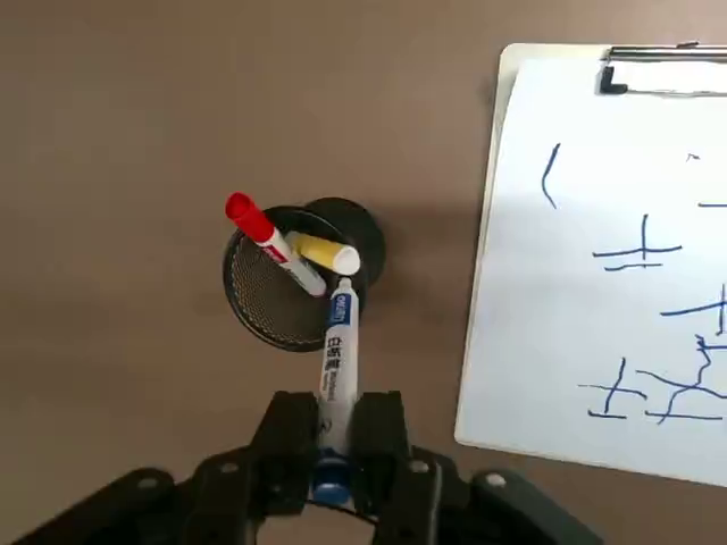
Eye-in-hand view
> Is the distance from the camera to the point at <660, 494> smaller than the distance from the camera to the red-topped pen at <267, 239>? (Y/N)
N
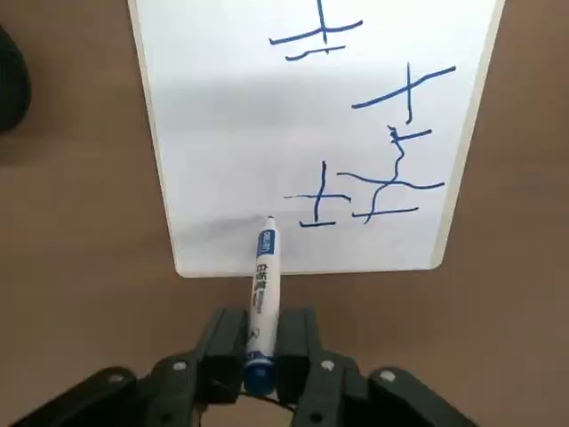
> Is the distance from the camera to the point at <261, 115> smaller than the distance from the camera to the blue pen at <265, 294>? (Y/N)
N
